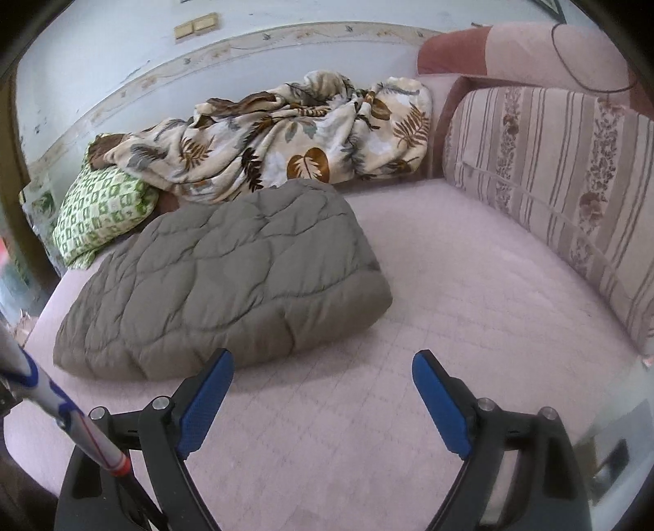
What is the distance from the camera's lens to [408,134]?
0.59 meters

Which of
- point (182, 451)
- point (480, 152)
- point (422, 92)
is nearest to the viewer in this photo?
point (182, 451)

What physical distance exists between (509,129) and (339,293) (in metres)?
0.56

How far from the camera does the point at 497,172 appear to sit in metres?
0.45

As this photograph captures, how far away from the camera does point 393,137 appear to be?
0.60 metres

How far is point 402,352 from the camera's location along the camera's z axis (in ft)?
0.87

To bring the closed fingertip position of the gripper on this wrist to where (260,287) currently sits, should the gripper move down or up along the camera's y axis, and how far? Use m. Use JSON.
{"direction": "up", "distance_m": 0.031}

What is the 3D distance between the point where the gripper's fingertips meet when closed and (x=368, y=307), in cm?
11.6

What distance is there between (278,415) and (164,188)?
24.68 inches

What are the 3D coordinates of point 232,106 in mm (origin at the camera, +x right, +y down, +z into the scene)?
(-276, -536, 593)

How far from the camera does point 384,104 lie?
61.4cm

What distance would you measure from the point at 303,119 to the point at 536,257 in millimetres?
666

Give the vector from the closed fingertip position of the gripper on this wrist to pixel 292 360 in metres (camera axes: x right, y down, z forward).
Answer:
(-0.036, 0.054, 0.149)

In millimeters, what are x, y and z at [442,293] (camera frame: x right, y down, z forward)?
(164, 16, 320)

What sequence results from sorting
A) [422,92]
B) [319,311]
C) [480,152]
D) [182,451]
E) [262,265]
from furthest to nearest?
[422,92]
[480,152]
[262,265]
[319,311]
[182,451]

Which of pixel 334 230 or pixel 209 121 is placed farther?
pixel 209 121

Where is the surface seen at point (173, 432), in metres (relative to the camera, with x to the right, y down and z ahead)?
(-0.046, 0.046, 0.057)

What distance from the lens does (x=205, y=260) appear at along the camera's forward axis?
0.27 metres

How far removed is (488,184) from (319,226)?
1.646 ft

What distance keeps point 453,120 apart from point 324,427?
2.647 ft

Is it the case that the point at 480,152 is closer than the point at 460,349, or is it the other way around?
the point at 460,349

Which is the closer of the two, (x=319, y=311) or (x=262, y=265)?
(x=319, y=311)

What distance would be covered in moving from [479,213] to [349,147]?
1.161 ft

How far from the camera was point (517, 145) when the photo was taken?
363 mm

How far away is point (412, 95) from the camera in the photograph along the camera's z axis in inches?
22.49

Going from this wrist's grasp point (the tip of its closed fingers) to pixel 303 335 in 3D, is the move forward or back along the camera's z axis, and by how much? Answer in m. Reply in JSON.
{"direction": "forward", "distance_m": 0.106}

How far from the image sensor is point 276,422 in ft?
0.72
